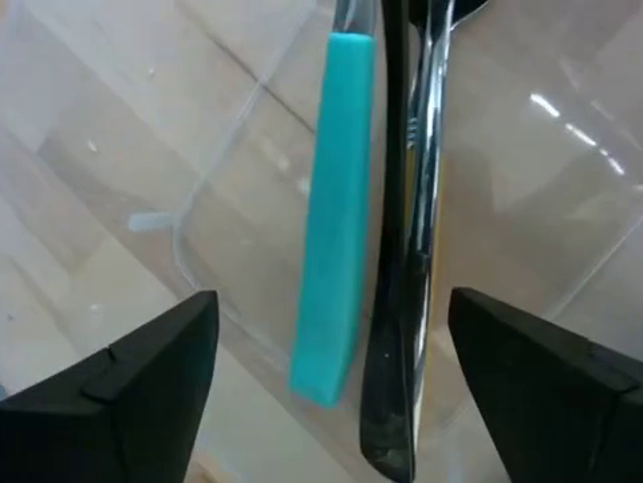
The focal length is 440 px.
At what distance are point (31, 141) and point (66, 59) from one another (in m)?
0.04

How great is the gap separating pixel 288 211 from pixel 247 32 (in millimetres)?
61

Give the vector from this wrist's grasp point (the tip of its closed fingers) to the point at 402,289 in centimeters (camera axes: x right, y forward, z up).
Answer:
(1.6, 1.1, 0.5)

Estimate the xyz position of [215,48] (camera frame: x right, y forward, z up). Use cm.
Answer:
(-3.7, 14.9, 6.6)

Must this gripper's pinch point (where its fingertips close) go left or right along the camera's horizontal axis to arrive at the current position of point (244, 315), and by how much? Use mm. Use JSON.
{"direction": "left", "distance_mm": 34}

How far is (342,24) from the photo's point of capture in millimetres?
93

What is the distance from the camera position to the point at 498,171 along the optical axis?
131mm

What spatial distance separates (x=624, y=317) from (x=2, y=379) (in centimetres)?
24.5

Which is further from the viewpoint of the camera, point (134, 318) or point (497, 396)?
point (134, 318)

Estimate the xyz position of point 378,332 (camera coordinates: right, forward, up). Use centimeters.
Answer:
(1.6, 12.5, -2.6)

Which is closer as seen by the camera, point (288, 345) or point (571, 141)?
point (571, 141)

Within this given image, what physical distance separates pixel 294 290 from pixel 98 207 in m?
0.09

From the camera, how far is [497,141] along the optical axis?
0.13 m

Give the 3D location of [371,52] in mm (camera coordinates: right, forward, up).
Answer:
(11, 93, 40)

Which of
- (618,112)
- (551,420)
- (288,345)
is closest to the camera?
(551,420)

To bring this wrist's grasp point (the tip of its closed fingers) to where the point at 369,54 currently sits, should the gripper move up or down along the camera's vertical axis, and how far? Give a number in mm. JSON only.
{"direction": "up", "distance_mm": 57}

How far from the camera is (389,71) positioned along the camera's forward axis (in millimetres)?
112

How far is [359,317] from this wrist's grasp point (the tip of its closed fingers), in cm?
2.2

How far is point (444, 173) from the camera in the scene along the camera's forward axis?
135mm

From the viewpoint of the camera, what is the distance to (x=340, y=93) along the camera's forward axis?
9.5 centimetres

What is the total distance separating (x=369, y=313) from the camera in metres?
0.14

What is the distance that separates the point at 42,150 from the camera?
6.77 inches

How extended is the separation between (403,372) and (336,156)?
6.3 cm

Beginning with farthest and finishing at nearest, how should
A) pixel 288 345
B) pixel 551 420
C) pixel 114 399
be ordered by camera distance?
1. pixel 288 345
2. pixel 551 420
3. pixel 114 399

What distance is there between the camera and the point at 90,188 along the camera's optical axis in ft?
0.55

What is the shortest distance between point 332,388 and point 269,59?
0.11m

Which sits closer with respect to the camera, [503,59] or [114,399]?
[114,399]
